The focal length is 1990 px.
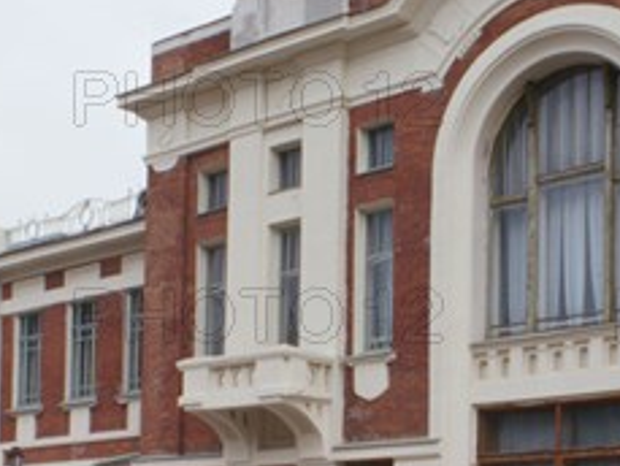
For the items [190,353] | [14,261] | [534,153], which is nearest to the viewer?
[534,153]

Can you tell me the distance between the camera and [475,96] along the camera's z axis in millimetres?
31092

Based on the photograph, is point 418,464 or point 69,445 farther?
point 69,445

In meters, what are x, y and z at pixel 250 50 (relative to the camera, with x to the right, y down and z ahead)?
(-1.05, -3.21, 34.88)

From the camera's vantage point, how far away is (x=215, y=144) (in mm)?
36499

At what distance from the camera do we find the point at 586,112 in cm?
3001

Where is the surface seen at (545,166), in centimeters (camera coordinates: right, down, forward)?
(363, -102, 3054)

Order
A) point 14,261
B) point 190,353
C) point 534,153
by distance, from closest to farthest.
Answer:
point 534,153 < point 190,353 < point 14,261

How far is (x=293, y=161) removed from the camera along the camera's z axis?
35.0 m

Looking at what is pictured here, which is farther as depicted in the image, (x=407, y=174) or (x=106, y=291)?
(x=106, y=291)

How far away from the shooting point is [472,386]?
30.9m

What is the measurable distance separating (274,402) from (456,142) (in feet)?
17.4

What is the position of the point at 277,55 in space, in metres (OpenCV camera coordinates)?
(-0.56, -3.08, 34.47)

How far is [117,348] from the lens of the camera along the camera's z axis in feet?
131

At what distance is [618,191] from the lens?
96.0 feet

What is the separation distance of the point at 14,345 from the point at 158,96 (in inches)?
323

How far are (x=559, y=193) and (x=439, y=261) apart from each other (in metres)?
2.31

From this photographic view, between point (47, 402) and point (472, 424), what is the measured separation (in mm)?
13515

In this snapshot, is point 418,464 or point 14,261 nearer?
point 418,464

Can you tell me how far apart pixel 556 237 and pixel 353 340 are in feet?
14.8

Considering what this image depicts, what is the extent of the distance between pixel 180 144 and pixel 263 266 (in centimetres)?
373

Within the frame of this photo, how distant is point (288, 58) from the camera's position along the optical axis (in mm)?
34472

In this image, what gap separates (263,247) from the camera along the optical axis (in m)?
35.0
